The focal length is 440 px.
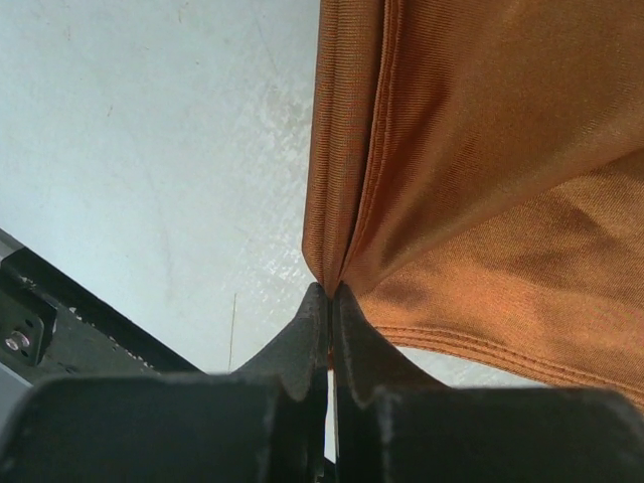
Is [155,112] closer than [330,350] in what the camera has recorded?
No

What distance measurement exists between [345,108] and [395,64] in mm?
22

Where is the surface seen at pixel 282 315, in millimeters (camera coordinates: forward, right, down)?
(209, -19, 35)

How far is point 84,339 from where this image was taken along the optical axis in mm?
281

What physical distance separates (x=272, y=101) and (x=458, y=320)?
0.360ft

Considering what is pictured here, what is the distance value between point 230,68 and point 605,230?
138 mm

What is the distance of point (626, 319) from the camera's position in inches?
5.93

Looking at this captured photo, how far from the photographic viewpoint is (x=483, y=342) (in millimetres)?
173

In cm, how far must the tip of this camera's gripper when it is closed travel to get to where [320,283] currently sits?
1.3

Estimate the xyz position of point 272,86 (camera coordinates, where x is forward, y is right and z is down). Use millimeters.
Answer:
(151, -17, -54)

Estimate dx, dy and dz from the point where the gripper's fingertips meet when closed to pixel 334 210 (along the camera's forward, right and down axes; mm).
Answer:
(-19, 1, -26)

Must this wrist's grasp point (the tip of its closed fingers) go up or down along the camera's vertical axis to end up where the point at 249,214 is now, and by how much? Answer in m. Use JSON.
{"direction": "up", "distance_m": 0.028}

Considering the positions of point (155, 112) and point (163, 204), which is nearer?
point (155, 112)

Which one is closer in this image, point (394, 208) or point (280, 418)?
point (280, 418)

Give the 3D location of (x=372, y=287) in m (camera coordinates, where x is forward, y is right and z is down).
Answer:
(0.168, 0.020, 0.018)

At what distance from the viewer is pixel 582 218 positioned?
13.8 cm

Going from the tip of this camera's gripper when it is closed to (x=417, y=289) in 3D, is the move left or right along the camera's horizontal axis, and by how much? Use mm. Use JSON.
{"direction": "right", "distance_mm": 34}

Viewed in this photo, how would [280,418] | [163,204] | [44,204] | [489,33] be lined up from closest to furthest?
[280,418]
[489,33]
[163,204]
[44,204]

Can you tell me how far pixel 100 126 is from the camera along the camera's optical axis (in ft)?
0.615

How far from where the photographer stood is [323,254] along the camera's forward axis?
0.441 ft

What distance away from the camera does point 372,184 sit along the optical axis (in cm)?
13.8

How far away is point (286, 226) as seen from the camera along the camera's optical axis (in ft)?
0.590

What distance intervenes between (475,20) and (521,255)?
7.8 cm

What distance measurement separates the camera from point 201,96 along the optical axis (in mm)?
162

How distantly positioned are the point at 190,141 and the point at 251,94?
36 mm

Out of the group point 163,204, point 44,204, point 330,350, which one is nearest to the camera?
point 330,350

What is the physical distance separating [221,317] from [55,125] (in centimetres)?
11.7
